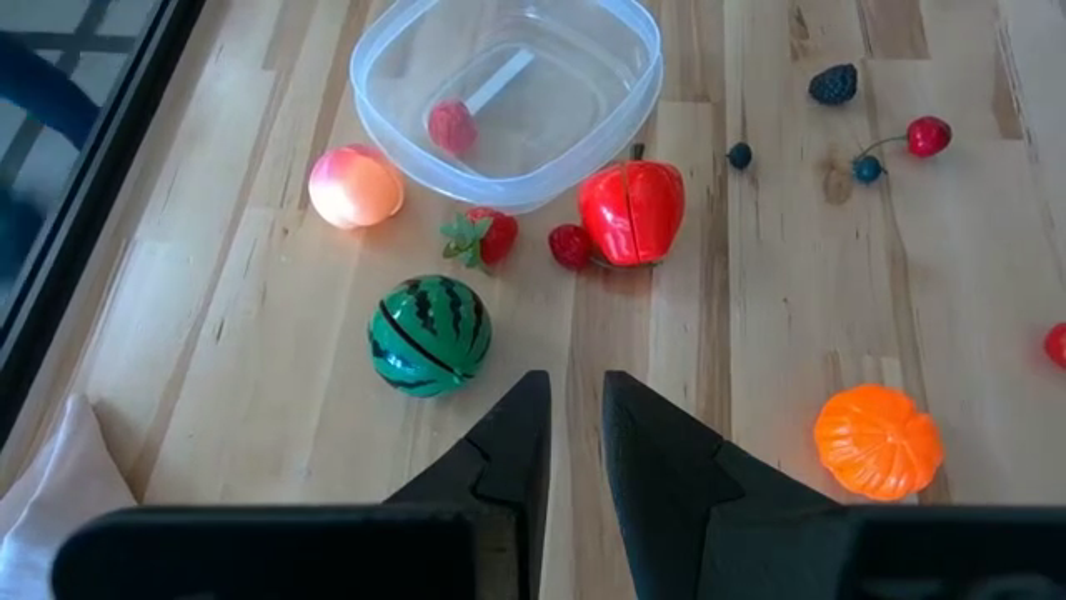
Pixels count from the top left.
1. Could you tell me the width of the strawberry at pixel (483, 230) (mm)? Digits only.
38
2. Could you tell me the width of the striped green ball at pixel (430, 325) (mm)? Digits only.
58
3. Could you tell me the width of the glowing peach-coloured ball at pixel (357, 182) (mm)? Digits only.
53
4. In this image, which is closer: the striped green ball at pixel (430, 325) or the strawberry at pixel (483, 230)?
striped green ball
